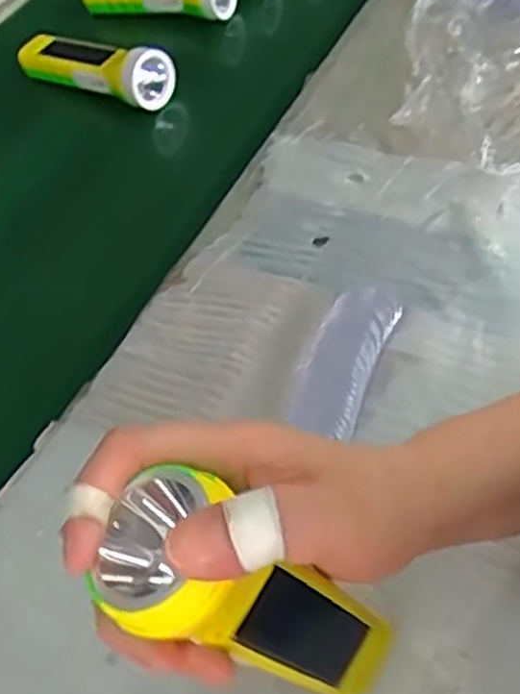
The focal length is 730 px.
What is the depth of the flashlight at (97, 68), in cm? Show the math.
Edge pixels: (23, 44), (175, 88)
Physical size ≈ 13.7 cm
Size in pixels = √((175 - 23)² + (88 - 44)²) = 158 px
Depth = focal length · physical size / size in pixels = 730 · 13.7 / 158 = 63.3 cm
